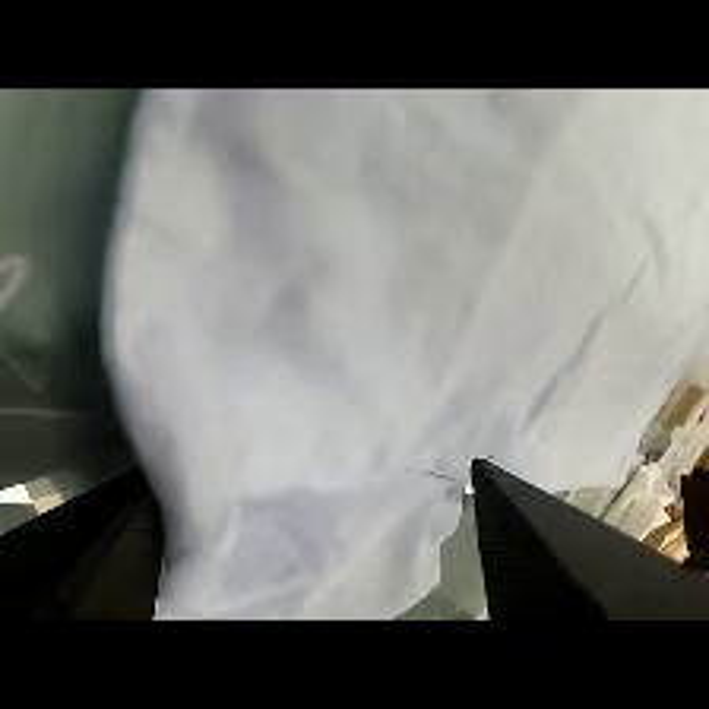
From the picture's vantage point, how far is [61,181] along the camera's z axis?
0.121 m

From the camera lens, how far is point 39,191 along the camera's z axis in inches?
4.70

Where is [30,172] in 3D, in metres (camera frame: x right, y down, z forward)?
(-0.046, -0.030, 0.117)

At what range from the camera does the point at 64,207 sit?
124 mm

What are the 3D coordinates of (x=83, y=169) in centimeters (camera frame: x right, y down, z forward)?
(-4.0, -3.2, 12.3)

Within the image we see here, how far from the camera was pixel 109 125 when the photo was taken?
0.122 m

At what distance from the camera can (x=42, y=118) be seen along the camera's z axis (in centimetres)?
11.4

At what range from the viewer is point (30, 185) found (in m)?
0.118

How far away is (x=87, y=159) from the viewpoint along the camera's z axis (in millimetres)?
123

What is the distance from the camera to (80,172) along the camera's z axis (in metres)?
0.123

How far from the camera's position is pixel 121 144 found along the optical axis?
0.126 m
